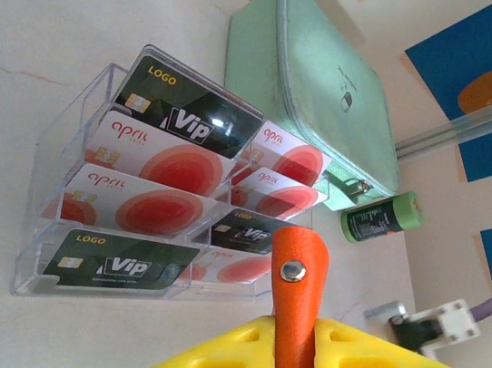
The small green bottle at (399, 213) needs to end up where the case at (292, 66) is; how far left/right, up/down and forward/back should it go by the camera's axes? No need to be exact.
Left by 14 centimeters, up by 15 centimeters, back by 12 centimeters.
Is the small green bottle at (399, 213) narrower than a width of 2 centimeters?
No.
